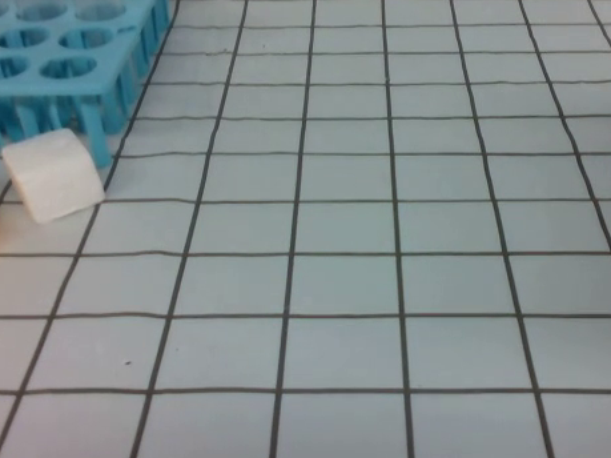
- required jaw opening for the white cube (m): 0.034
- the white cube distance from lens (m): 0.355
